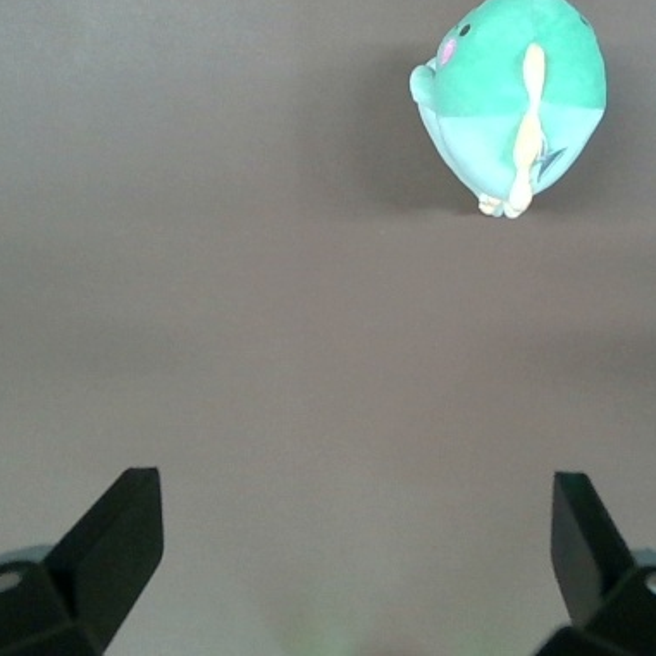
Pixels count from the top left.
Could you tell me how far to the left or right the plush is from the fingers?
Looks like 69 mm right.
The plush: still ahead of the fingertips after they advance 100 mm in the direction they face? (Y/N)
Y
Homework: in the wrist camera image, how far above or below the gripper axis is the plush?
Shift 118 mm up to line up.
